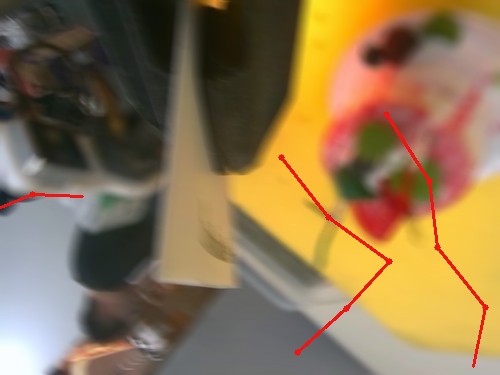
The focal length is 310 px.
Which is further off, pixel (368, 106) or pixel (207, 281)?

Pixel (368, 106).

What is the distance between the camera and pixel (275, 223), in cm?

43.3 centimetres.

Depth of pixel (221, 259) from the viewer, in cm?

8.6 centimetres.

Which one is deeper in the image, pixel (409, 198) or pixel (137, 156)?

Pixel (137, 156).

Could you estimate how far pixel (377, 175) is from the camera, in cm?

15.4 centimetres.

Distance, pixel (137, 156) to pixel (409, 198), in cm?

17.8 centimetres.

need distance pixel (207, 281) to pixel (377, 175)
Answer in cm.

11.6 centimetres.

